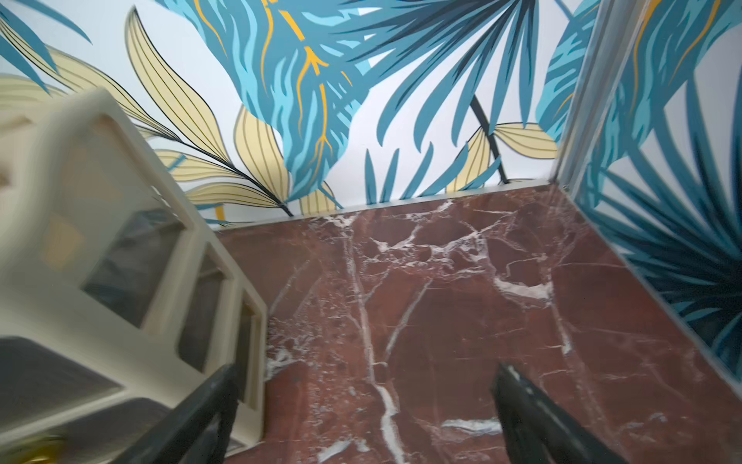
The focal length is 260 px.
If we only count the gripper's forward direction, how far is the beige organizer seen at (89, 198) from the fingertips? about 9.0 cm
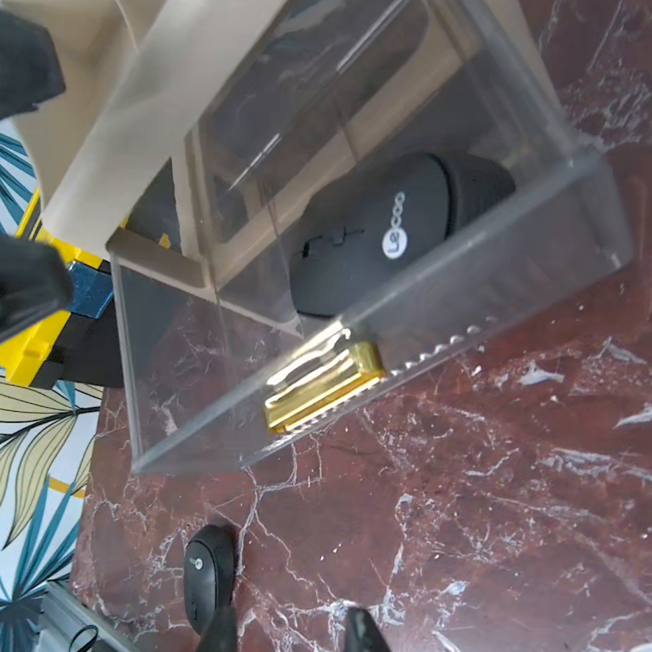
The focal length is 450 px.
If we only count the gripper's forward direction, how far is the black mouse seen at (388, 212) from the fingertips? about 10.1 cm
